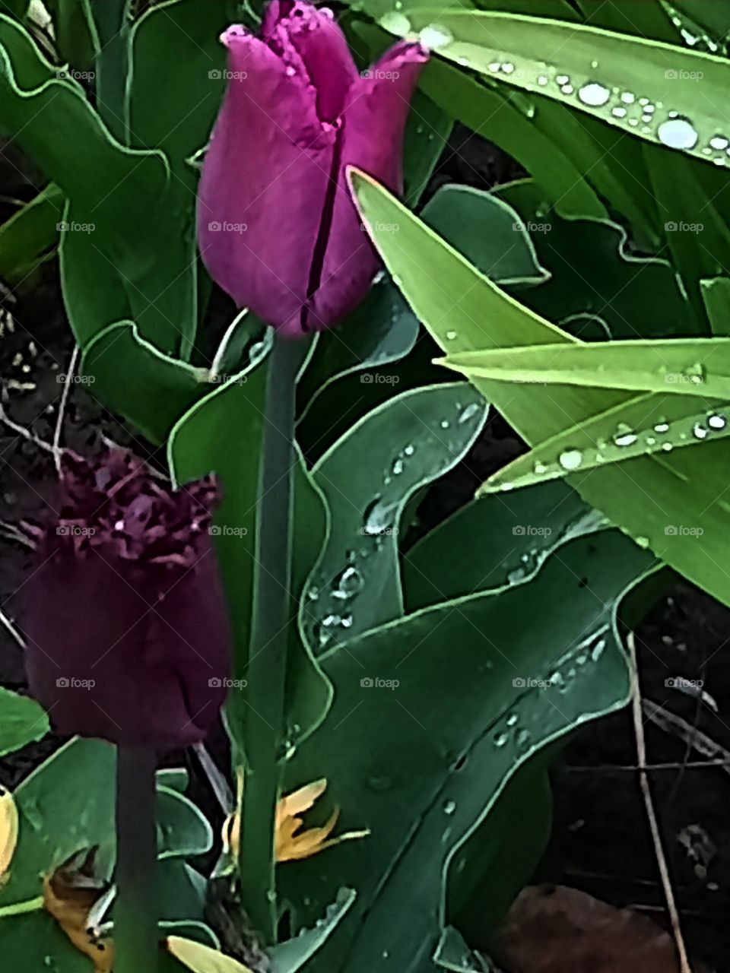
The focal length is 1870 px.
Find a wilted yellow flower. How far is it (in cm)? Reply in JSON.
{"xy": [293, 826], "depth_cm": 45.9}
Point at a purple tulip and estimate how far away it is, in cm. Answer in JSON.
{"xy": [128, 607], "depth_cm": 34.6}
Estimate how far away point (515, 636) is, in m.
0.45
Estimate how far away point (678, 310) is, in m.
0.53
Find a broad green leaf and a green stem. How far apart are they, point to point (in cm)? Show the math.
Broad green leaf: pixel (379, 506), depth ~ 48.9 cm
Green stem: pixel (268, 638), depth ~ 41.0 cm
Gap across the image ~ 3.8 cm
Depth gap = 48.9 - 41.0 = 7.9 cm
Straight-line distance = sqrt(gap across the image**2 + depth gap**2) = sqrt(3.8**2 + 7.9**2) = 8.8 cm
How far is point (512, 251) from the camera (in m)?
0.52
